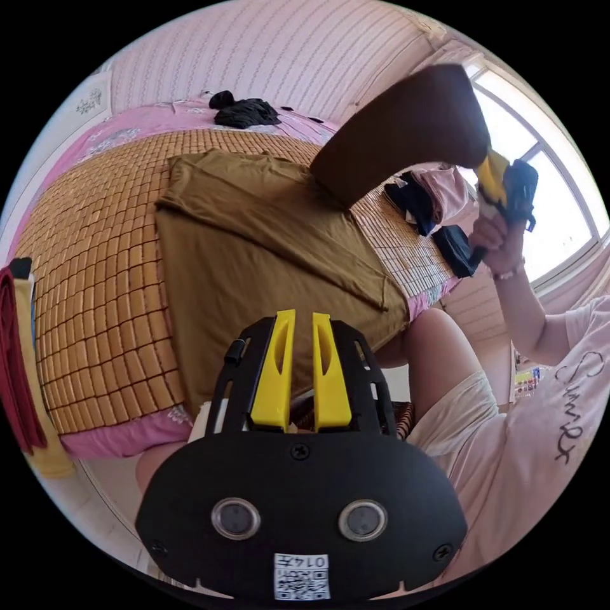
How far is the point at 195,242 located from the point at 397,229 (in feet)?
1.962

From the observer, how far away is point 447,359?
0.312 meters

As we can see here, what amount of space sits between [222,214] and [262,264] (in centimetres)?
12.0

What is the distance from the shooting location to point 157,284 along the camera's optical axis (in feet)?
0.611

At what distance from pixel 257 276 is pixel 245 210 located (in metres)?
0.142

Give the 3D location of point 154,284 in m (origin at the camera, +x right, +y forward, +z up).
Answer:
(-0.200, 0.184, 0.035)

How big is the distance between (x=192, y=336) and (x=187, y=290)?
61mm

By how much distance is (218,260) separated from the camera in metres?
0.231

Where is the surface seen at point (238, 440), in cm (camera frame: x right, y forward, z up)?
(-2.2, 4.7, -4.2)

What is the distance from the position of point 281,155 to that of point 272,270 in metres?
0.470

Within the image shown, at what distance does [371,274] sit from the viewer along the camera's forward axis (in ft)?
1.154

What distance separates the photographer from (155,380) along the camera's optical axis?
14.9 cm

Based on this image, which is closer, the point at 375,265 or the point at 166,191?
the point at 166,191

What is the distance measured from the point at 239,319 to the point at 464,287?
1824 mm

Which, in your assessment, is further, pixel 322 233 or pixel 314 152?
pixel 314 152

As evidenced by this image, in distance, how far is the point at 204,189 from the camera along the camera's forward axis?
26.6cm

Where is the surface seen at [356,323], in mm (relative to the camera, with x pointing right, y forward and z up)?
(84, 295, -22)

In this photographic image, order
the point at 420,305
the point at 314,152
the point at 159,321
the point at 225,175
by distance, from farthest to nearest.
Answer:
the point at 314,152 → the point at 420,305 → the point at 225,175 → the point at 159,321

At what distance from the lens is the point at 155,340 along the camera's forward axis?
164mm

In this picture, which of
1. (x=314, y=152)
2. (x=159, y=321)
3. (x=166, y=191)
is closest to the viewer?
(x=159, y=321)

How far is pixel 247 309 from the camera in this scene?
0.738ft

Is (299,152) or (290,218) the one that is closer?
(290,218)

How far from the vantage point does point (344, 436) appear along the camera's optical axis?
49mm
